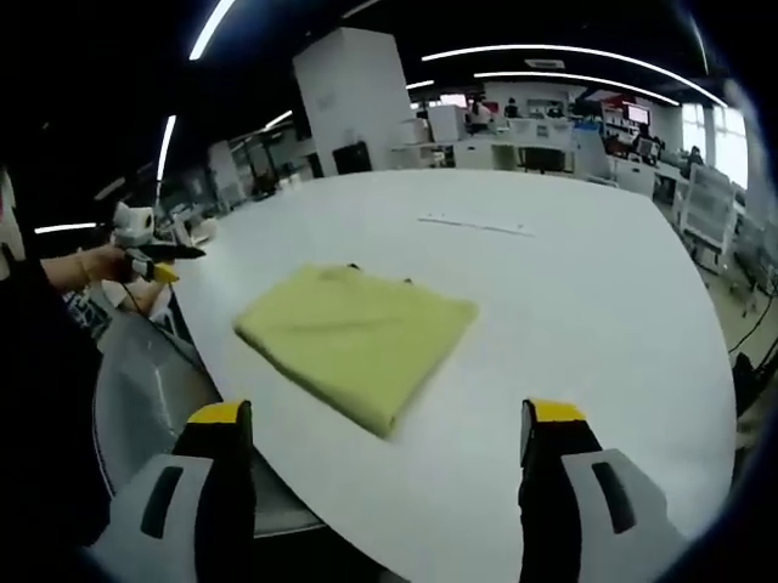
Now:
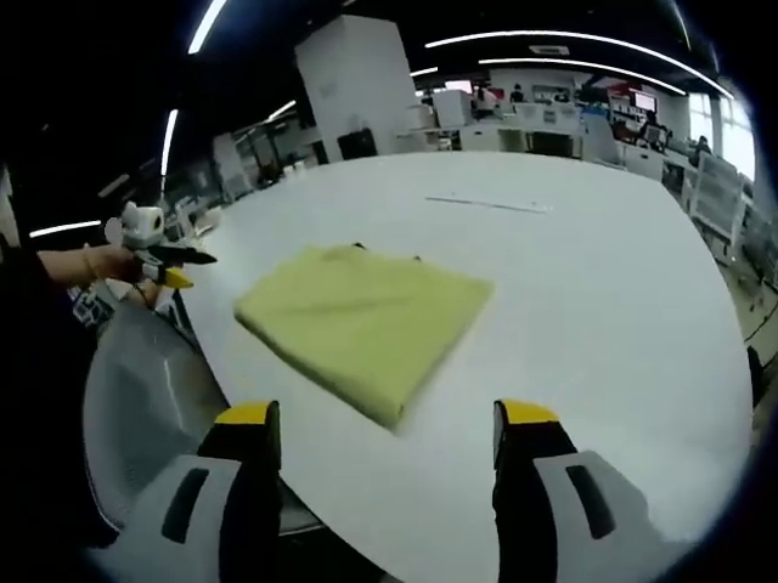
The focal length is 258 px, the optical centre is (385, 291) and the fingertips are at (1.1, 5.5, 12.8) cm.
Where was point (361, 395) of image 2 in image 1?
[356, 407]
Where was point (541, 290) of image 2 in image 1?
[524, 312]
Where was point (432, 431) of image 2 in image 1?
[422, 441]
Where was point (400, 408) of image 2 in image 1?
[391, 420]
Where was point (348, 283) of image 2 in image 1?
[343, 303]
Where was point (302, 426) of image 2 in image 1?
[300, 434]
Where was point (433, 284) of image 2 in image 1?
[423, 306]
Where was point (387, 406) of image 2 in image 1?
[379, 417]
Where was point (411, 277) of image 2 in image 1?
[402, 299]
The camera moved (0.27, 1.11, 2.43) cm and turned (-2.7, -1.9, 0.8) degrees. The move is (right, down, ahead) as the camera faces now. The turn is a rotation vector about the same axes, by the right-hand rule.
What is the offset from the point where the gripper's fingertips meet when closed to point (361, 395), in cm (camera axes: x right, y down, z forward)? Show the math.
Match in image 1: (356, 407)
Lens distortion: small
With the camera's turn undone = (356, 407) rotated by (2.7, 1.9, -0.8) degrees = (367, 393)
Disparity in x = 367 - 361 = 6 px, too small to triangulate
Estimated depth: about 22.9 cm
Right of the camera: about -2.3 cm
Down from the camera: about 9.9 cm
From the fingertips = (right, down, depth) - fingertips = (-2.3, 9.9, 22.9) - (1.1, 5.5, 12.8) = (-3.4, 4.4, 10.1) cm
Between the fingers? no
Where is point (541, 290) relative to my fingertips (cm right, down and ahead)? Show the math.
Match in image 1: (524, 312)
Lens distortion: too large to triangulate
Estimated depth: about 27.6 cm
Right of the camera: about 19.2 cm
Down from the camera: about 0.0 cm
From the fingertips = (right, down, depth) - fingertips = (19.2, 0.0, 27.6) - (1.1, 5.5, 12.8) = (18.1, -5.5, 14.8) cm
Between the fingers? no
